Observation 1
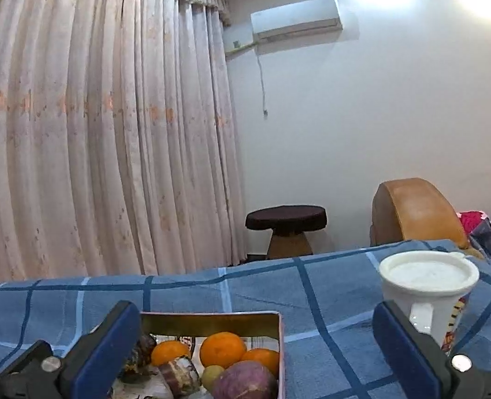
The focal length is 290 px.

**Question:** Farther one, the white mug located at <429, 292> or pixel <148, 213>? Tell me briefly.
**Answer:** Pixel <148, 213> is farther.

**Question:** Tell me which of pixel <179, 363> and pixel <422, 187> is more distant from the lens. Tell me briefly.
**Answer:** I think pixel <422, 187>.

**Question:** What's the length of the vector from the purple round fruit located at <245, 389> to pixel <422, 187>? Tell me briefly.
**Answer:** ~135.3 cm

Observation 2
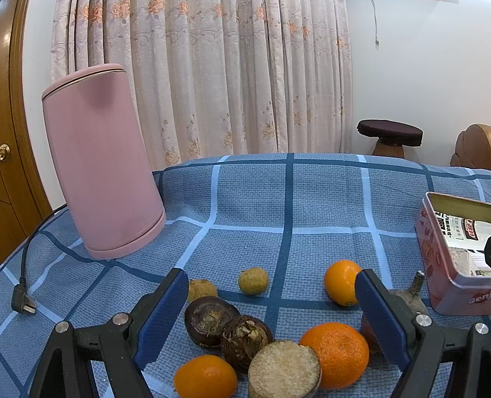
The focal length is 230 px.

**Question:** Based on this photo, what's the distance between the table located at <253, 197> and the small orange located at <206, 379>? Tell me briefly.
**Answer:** 23.5 cm or so.

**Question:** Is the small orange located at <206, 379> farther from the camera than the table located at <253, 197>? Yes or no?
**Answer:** No.

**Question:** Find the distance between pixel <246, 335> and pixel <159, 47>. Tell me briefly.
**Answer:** My estimate is 101.1 cm.

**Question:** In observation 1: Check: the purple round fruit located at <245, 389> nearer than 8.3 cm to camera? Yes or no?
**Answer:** No.

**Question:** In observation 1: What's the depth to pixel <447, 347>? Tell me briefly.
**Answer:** Somewhere near 17.9 cm.

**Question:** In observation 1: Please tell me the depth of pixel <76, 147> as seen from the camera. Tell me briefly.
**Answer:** About 118.1 cm.

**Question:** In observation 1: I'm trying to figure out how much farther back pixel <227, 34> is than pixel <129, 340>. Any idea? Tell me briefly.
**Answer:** Pixel <227, 34> sits 242.7 cm further back.

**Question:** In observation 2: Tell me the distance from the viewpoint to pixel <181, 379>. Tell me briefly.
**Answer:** About 10.3 cm from the camera.

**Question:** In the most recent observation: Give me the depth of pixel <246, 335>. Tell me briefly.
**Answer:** Looks like 12.6 cm.

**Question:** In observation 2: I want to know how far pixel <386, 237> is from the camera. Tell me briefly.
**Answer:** The camera is 23.0 cm from pixel <386, 237>.

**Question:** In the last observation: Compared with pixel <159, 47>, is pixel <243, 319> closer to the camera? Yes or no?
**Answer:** Yes.

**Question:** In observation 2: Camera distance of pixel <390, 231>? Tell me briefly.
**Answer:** The depth is 23.9 cm.

